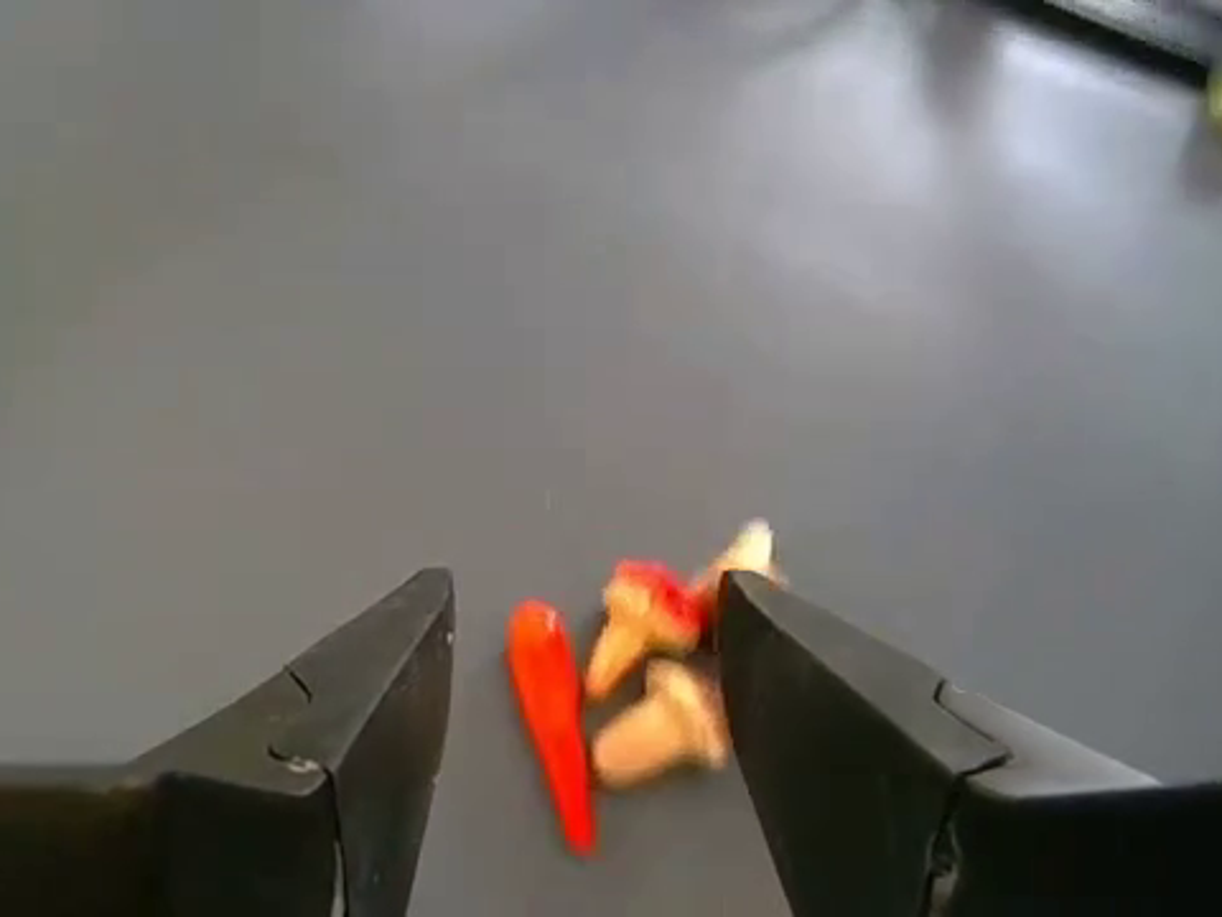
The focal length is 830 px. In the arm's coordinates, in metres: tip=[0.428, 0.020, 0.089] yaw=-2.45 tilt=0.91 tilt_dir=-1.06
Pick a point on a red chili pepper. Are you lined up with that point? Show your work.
Red chili pepper: at (540, 645)
Going straight down, the gripper lands at: (466, 760)
Error right in the image ≈ 0.015 m
Error up in the image ≈ 0.024 m
Image right, in the arm's axes = (cos(yaw), sin(yaw)) = (cos(-2.45), sin(-2.45)) = (-0.770, -0.638)
Image up, in the arm's axes = (-sin(yaw), cos(yaw)) = (0.638, -0.770)
Move = error right × image right + error up × image up = 0.015 × (-0.770, -0.638) + 0.024 × (0.638, -0.770) = (0.004, -0.028) m
Target = tip + move = (0.428, 0.020) + (0.004, -0.028) = (0.432, -0.008) m
Distance to move = √(0.004² + (-0.028)²) = 0.028 m
Lined up (within 0.02 m)? 0.028 ≥ 0.02, so no
